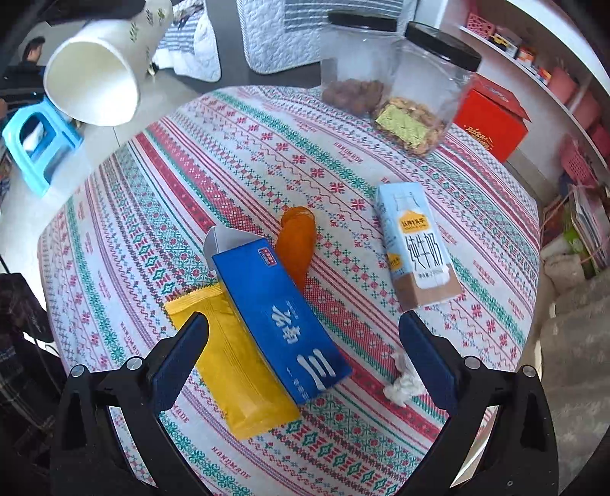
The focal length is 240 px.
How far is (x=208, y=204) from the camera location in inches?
8.77

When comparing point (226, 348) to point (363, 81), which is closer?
point (226, 348)

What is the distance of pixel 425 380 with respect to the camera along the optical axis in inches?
2.99

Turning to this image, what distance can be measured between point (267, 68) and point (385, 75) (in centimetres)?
34.9

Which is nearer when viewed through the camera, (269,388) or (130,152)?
(269,388)

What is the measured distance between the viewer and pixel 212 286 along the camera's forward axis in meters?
0.183

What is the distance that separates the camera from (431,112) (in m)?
0.212

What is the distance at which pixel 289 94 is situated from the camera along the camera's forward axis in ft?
1.098

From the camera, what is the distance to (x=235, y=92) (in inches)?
12.53

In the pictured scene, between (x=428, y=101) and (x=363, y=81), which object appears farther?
(x=363, y=81)

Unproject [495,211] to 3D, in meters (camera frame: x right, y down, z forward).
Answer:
(0.261, -0.051, 0.242)

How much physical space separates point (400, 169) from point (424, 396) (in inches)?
9.45

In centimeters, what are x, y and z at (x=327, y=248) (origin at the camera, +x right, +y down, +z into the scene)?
(2.0, 0.0, 21.1)

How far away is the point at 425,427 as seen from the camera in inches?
5.69

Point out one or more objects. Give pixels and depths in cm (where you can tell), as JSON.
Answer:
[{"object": "paper cup", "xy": [103, 65]}, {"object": "orange peel", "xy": [297, 244], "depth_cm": 18.7}, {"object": "light blue milk carton", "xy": [417, 244], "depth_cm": 18.3}, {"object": "crumpled white tissue", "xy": [402, 381], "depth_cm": 14.9}, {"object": "blue box", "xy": [278, 316], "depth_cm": 12.6}, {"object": "yellow wrapper", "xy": [232, 362], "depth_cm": 15.6}]

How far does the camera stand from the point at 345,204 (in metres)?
0.232

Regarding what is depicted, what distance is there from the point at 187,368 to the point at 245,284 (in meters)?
0.062

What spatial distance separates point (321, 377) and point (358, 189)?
19.1 cm
